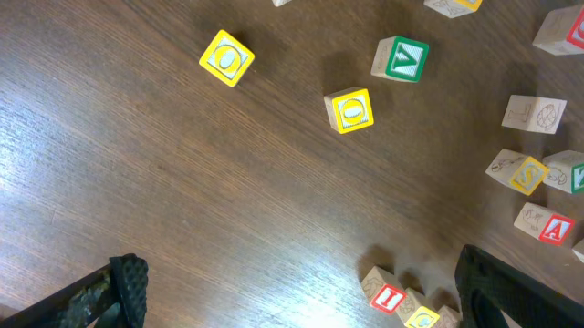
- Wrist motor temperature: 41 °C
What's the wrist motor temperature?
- 41 °C
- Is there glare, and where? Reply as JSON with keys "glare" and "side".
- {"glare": true, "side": "left"}
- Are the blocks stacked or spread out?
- The blocks are spread out rather than stacked.
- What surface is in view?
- A brown wood-grain surface
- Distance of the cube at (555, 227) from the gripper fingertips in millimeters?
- 340 millimetres
